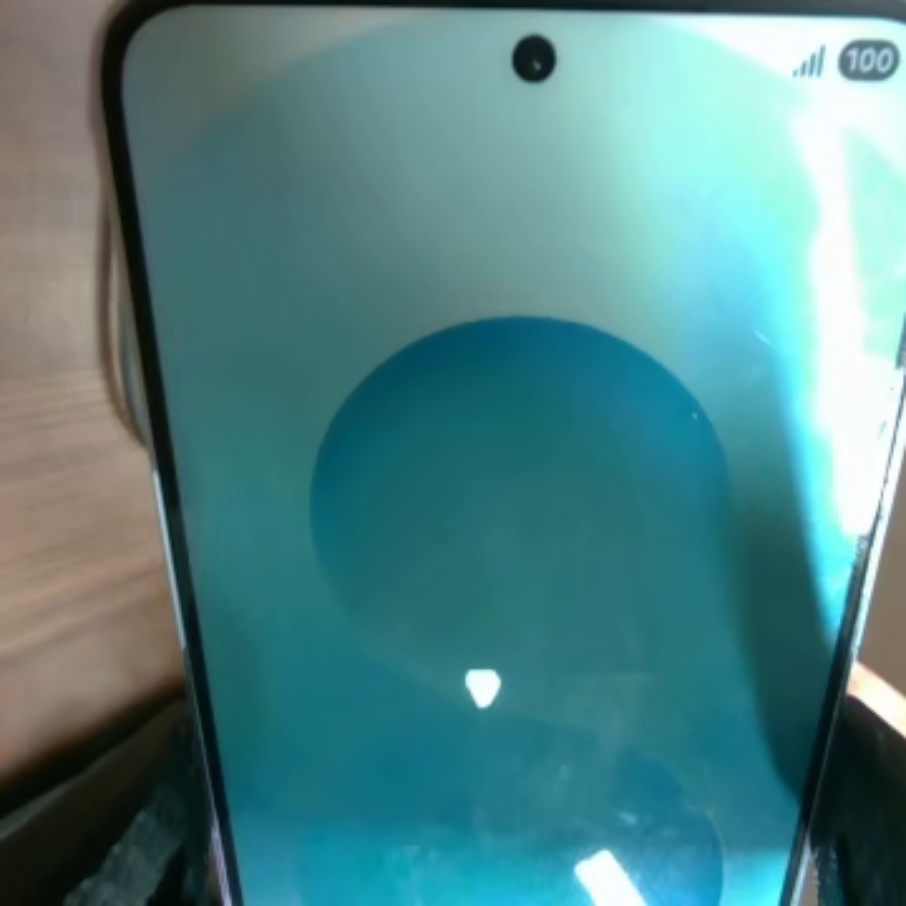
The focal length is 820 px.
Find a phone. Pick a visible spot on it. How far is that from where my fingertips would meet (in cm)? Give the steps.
Where the fingertips would meet: pixel (505, 744), depth ≈ 9.5 cm
Phone: pixel (537, 237), depth ≈ 7.2 cm
Forward = object depth - fingertip depth = 7.2 - 9.5 = -2.3 cm
Right of the fingertips ≈ 0.3 cm
Down from the fingertips ≈ -5.3 cm
Straight-line distance = sqrt(forward^2 + right^2 + down^2) = sqrt((-2.3)^2 + 0.3^2 + (-5.3)^2) = 5.8 cm
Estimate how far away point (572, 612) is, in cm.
8.5
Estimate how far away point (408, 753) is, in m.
0.092
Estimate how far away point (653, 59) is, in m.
0.067
